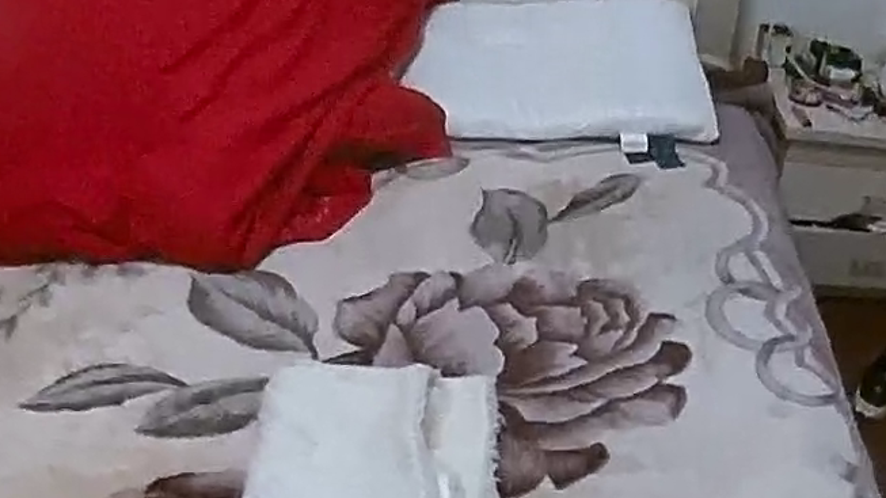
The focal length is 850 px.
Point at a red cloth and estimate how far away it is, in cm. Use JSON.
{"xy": [174, 82], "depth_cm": 113.5}
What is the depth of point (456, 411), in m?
0.848
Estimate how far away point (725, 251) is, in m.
1.220
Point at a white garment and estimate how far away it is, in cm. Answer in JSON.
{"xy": [369, 481], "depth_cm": 78.1}
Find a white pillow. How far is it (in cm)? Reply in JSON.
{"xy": [550, 69], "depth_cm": 145.6}
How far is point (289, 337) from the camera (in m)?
1.077
